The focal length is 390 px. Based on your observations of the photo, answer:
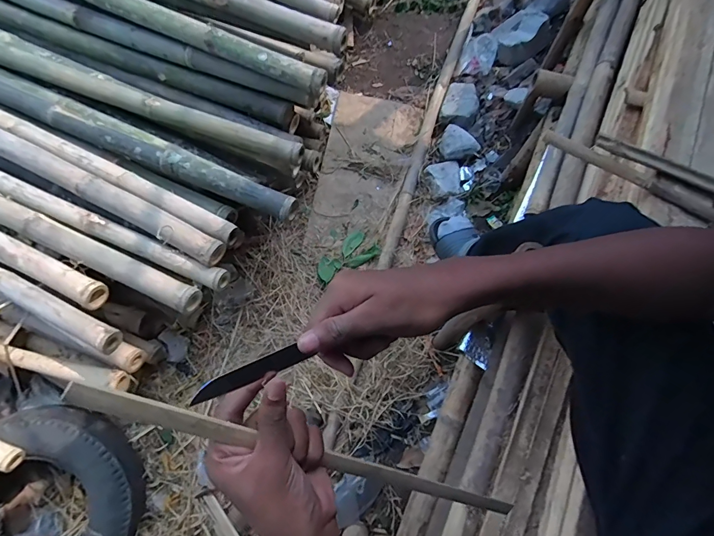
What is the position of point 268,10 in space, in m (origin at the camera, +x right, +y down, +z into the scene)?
(-0.270, -0.779, 1.194)

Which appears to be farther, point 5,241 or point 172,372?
point 172,372

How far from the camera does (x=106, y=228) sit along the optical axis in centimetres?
108.3

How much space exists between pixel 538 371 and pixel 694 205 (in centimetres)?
35.2

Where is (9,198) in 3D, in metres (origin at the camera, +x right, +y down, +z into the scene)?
(-0.976, -0.194, 1.107)

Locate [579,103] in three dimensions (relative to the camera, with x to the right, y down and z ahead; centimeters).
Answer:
(51.6, -38.1, 91.3)

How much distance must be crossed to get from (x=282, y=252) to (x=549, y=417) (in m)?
1.04

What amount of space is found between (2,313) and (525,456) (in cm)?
148.4

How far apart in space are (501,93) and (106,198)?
153.9cm

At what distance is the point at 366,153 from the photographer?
5.269 feet

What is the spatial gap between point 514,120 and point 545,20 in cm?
53.8

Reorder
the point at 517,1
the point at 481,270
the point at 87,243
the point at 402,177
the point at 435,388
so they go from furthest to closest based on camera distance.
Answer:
the point at 517,1, the point at 402,177, the point at 435,388, the point at 87,243, the point at 481,270

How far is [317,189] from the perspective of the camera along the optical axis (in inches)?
60.99

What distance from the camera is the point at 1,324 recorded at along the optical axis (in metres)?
1.20

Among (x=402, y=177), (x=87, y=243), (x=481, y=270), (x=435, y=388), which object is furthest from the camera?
(x=402, y=177)

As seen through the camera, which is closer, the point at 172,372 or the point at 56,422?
the point at 56,422

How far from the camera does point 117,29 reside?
132.4cm

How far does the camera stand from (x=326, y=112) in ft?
5.53

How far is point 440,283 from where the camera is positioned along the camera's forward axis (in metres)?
0.29

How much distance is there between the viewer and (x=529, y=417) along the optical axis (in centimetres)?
63.4

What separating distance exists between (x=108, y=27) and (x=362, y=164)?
0.98 metres

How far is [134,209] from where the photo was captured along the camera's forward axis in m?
1.06

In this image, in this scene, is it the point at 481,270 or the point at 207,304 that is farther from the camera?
the point at 207,304
